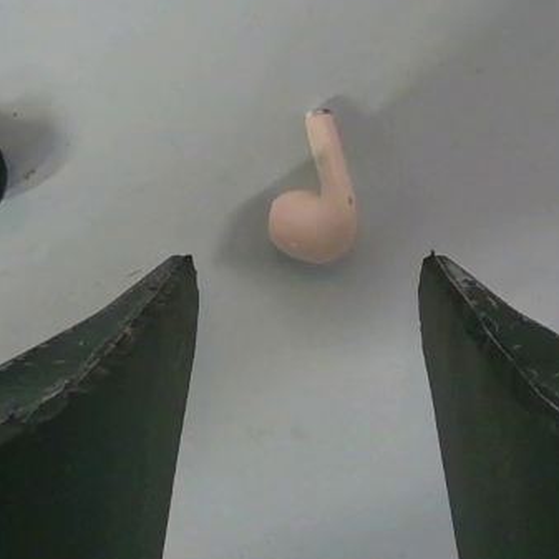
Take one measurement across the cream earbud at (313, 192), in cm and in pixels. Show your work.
Real span: about 3.3 cm
Edges: (313, 111), (313, 262)
Span in pixels = 262 - 111 = 151 px
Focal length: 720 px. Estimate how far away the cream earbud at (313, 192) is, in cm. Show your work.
Distance = focal length * real span / span in pixels = 720 * 3.3 / 151 = 15.7 cm
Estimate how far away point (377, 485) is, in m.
0.183
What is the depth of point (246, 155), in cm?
15.4
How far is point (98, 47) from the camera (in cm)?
14.4
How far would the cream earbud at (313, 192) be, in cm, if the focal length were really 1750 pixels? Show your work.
Distance = focal length * real span / span in pixels = 1750 * 3.3 / 151 = 38.2 cm
